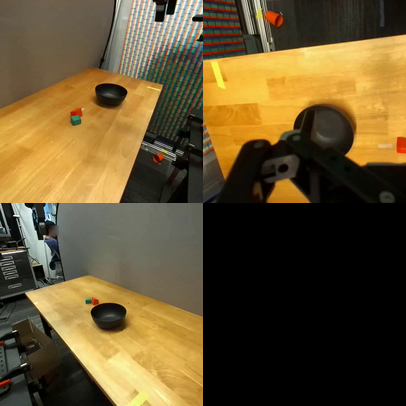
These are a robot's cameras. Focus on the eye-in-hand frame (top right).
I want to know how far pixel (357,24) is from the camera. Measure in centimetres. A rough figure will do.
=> Depth: 133 cm.
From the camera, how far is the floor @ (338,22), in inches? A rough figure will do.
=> That's 54 in.
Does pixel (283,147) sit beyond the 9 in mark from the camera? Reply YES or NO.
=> NO
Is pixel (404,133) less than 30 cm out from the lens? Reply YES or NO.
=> NO
